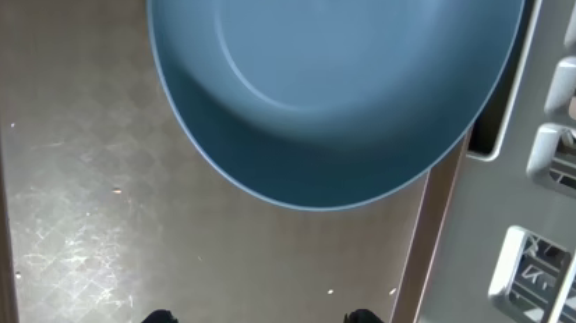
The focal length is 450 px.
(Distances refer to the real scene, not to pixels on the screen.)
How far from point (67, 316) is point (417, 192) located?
0.811ft

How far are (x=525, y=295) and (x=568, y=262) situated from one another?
0.046m

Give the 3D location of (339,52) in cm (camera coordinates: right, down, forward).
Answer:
(2.9, -6.3, 26.7)

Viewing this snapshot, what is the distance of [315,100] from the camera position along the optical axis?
27.0 centimetres

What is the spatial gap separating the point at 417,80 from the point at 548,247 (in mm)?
138

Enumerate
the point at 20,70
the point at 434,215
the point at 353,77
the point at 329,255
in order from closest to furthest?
1. the point at 20,70
2. the point at 353,77
3. the point at 329,255
4. the point at 434,215

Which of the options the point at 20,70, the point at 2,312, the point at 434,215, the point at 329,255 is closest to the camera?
the point at 20,70

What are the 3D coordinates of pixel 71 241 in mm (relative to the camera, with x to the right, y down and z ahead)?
(-115, 43, 232)

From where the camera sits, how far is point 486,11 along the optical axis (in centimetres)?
26.2

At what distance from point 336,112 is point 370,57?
38mm

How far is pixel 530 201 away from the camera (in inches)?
11.72

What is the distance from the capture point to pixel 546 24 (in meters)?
0.281

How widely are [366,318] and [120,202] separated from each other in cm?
18.3

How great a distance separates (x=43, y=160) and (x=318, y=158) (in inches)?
5.74

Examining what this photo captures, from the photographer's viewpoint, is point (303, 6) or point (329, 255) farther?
point (329, 255)

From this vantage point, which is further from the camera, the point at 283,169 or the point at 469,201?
the point at 469,201

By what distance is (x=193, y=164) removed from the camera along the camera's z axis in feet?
0.821

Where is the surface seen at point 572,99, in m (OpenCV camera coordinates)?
(0.177, -0.039, 0.295)

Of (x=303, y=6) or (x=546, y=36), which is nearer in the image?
(x=303, y=6)

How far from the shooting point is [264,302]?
12.14 inches

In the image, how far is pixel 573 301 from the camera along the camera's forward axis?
1.474 feet

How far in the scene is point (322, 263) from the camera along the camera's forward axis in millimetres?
321

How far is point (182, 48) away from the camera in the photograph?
21.1 cm
